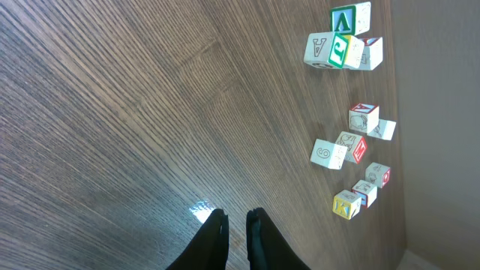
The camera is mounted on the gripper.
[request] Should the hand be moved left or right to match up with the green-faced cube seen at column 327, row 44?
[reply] right
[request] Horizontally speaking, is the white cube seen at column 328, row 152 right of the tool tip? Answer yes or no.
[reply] yes
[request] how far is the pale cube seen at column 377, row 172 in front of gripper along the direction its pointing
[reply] 28.1 centimetres
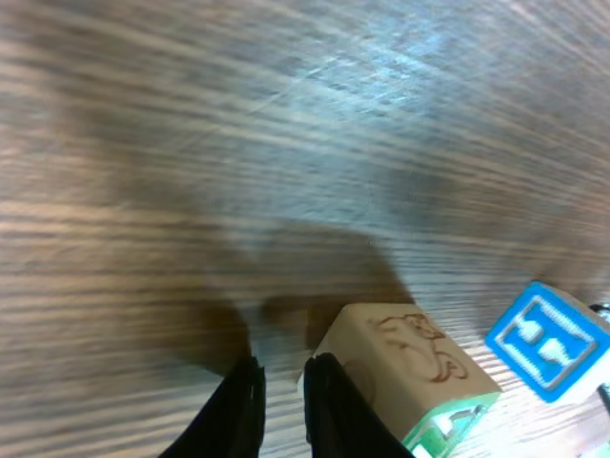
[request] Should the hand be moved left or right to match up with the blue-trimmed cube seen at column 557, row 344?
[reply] right
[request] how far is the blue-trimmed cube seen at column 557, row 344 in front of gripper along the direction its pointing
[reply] 3.3 centimetres
